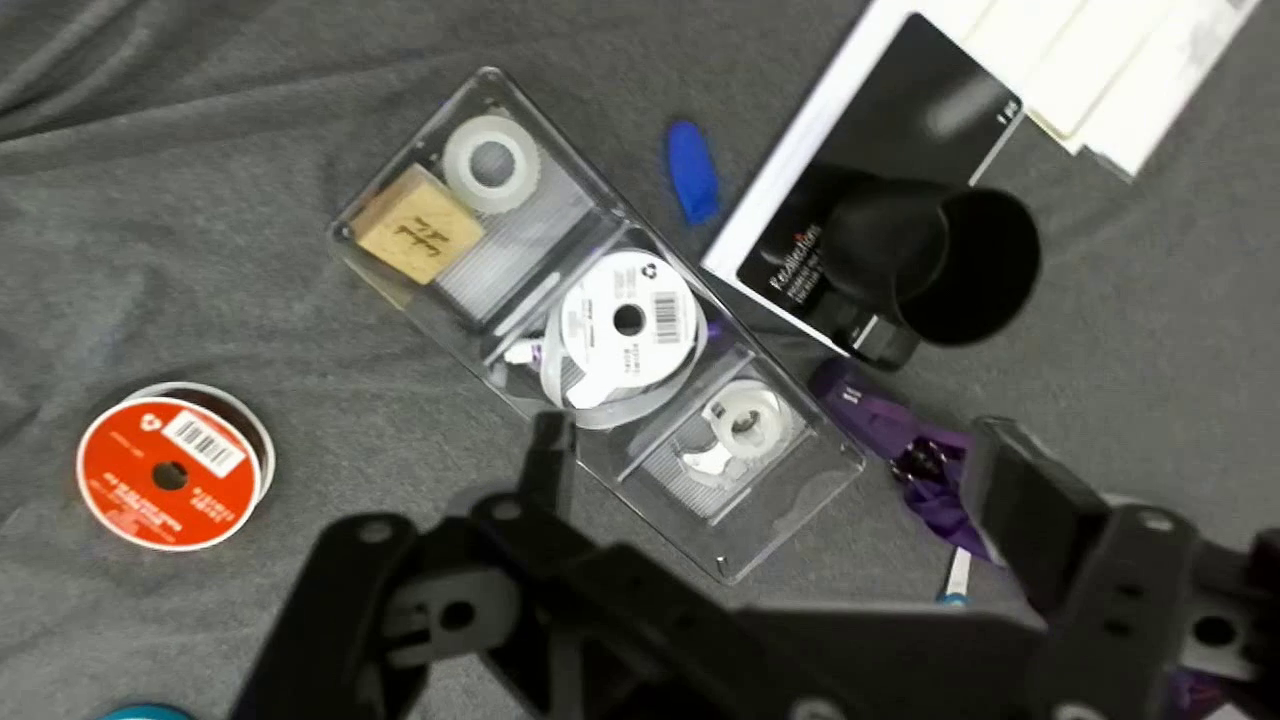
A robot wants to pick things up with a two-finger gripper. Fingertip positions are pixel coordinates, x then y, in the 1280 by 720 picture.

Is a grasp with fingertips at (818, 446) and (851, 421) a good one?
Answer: Yes

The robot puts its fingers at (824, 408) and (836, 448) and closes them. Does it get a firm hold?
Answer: No

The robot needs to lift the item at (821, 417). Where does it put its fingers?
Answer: [[810, 441], [850, 415]]

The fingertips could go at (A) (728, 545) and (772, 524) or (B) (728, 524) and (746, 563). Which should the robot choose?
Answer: B

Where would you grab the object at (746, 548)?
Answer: [[754, 499], [768, 561]]

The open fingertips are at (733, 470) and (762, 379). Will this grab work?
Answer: Yes

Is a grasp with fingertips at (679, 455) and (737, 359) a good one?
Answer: No

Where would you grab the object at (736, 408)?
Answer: [[722, 461], [770, 389]]

